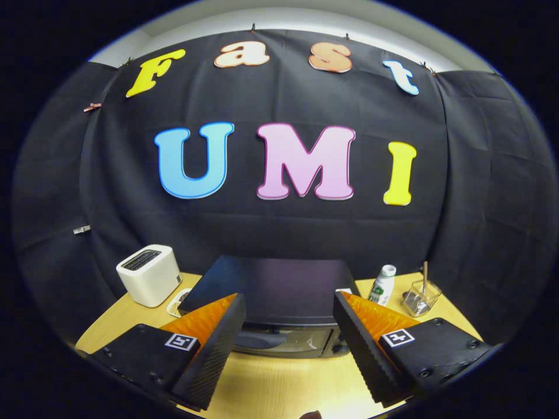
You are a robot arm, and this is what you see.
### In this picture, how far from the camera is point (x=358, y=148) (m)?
0.646

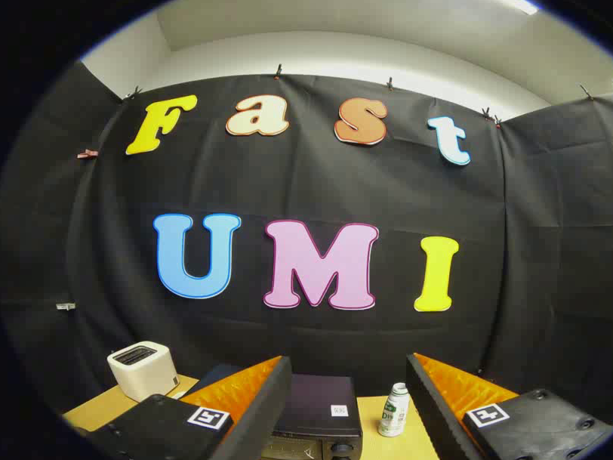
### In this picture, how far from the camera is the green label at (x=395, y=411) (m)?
0.365

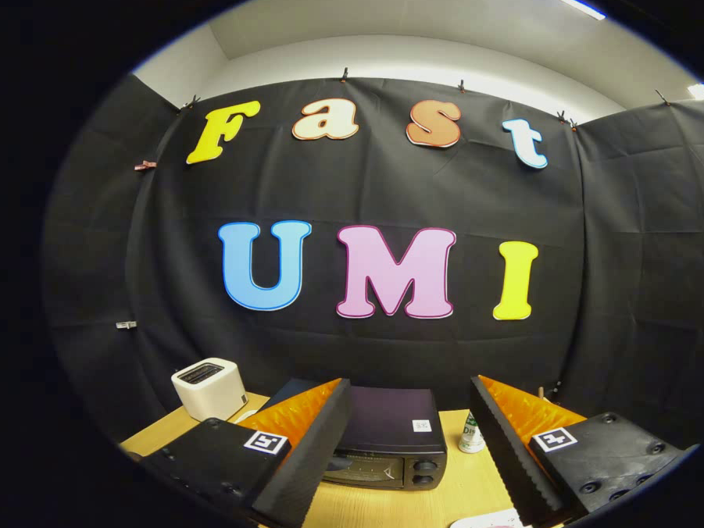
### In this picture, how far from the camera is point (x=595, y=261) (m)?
0.659

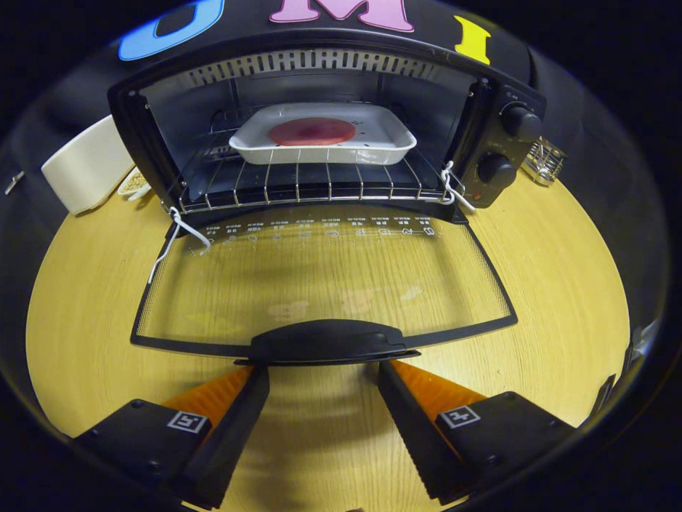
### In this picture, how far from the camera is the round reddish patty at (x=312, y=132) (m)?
0.176

